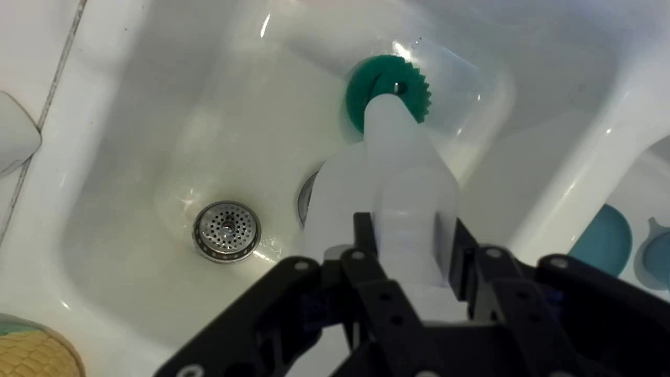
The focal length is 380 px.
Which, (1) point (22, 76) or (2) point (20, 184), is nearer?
(1) point (22, 76)

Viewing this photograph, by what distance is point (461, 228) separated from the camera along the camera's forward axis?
0.150 m

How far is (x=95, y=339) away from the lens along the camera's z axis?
0.348 metres

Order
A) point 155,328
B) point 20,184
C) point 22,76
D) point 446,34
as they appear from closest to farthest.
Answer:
point 22,76 < point 20,184 < point 155,328 < point 446,34

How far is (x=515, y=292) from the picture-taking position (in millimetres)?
99

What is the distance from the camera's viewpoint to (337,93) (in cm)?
48.0

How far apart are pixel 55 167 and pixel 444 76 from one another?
1.345 ft

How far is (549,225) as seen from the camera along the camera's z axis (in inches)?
13.72

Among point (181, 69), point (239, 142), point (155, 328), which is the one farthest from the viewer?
point (239, 142)

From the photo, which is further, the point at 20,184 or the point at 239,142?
the point at 239,142

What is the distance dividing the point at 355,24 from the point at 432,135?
0.166 meters

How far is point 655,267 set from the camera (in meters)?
0.563

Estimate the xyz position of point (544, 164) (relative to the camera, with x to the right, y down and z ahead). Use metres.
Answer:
(0.194, -0.025, 0.362)

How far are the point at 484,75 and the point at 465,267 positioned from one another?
0.395 m

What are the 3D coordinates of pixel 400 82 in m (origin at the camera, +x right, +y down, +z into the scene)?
(0.073, -0.125, 0.445)

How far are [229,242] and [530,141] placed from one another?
1.239 feet

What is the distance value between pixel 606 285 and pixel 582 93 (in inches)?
11.51

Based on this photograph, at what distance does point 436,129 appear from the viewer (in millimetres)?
490

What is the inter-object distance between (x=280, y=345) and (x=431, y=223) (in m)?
0.078

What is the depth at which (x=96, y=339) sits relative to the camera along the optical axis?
0.348 meters

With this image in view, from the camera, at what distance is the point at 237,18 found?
44.1cm

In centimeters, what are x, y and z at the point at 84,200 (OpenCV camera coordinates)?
(-21.3, 0.8, 32.2)
